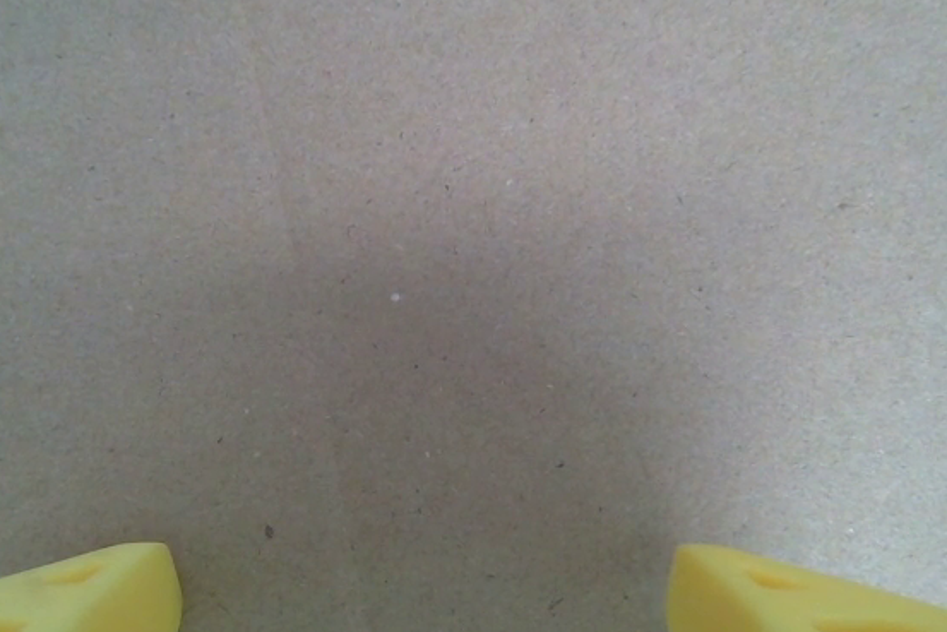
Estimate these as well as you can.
how much further does the gripper need to advance to be level with the cardboard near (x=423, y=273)
Give it in inches.
=> 1.0 inches
For the fingers to point straight at the cardboard, how much horizontal and vertical travel is needed, in inches?
=> Right: 0.0 inches / up: 1.4 inches
